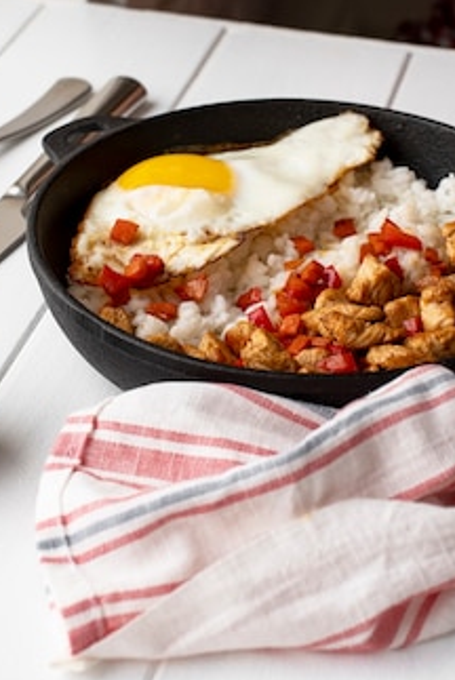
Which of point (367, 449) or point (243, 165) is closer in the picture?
point (367, 449)

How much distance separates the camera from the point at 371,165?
122cm

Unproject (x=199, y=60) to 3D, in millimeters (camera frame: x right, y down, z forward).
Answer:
(-26, -257, 1517)

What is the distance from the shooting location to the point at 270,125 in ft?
4.08

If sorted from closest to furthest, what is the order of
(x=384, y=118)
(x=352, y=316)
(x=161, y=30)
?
(x=352, y=316) → (x=384, y=118) → (x=161, y=30)

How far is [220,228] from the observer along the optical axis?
1.13m

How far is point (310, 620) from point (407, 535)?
67mm

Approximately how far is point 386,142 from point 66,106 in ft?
1.00

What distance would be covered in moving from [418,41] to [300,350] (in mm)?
1058

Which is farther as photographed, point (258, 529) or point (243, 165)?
point (243, 165)

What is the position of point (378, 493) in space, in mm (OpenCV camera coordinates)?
(81, 82, 901)

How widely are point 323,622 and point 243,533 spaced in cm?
7

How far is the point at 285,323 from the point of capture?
3.43ft

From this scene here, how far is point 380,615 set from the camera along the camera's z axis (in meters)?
0.84

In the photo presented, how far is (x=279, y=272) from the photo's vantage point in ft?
3.70

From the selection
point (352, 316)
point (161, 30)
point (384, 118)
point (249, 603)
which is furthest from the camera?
point (161, 30)

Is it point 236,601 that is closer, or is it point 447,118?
point 236,601

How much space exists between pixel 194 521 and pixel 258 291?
26 centimetres

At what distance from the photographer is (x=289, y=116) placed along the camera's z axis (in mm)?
1242

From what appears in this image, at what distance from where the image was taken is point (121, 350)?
0.97 metres

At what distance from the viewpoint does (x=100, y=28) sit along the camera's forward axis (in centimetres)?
157

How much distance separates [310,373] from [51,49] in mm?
681

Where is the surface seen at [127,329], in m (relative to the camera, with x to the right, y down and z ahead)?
(-0.06, -0.01, 1.05)
